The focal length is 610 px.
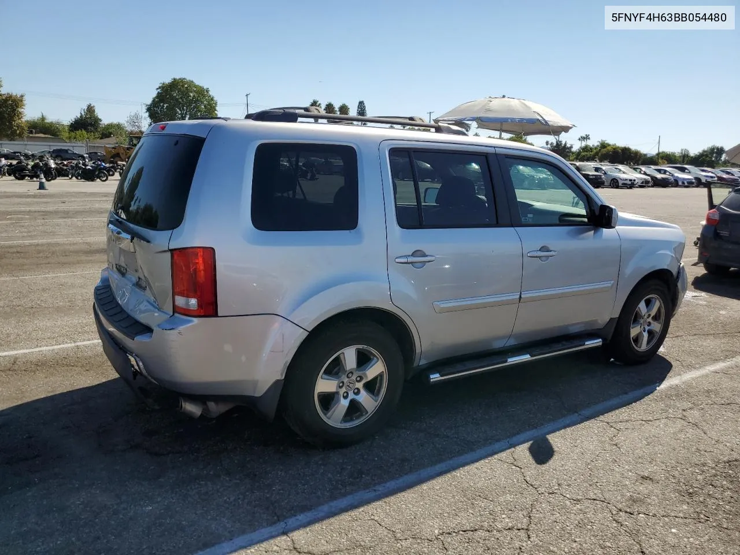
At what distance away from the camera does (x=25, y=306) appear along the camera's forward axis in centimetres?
668

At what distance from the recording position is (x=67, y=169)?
1268 inches

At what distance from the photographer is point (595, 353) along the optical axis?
563 cm

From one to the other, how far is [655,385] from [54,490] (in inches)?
170

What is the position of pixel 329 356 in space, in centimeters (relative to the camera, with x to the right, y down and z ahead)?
(-23, 46, 351)

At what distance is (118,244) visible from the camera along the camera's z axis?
12.4 feet

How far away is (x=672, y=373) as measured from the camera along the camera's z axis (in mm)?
5176

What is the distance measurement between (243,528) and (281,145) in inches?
78.6

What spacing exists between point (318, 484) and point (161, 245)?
5.04 feet

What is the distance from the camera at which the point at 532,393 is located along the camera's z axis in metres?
4.71

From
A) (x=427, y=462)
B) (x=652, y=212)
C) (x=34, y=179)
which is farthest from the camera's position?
(x=34, y=179)

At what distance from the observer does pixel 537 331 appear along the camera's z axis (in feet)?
14.9

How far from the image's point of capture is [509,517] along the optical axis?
307cm

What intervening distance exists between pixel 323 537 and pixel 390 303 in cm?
136

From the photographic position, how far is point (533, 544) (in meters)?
2.86

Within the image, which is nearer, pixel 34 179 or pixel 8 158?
pixel 34 179

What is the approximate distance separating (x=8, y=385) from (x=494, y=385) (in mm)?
3699

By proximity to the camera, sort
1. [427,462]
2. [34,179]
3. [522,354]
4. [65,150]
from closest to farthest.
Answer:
[427,462] → [522,354] → [34,179] → [65,150]

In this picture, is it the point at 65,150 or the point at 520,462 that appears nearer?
the point at 520,462

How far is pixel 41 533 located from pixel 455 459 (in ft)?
7.19

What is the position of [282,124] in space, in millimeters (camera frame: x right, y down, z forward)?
(-500, -878, 3496)

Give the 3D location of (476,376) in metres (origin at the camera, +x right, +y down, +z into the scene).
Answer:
(0.88, 0.82, 5.03)

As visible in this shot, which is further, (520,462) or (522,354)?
(522,354)
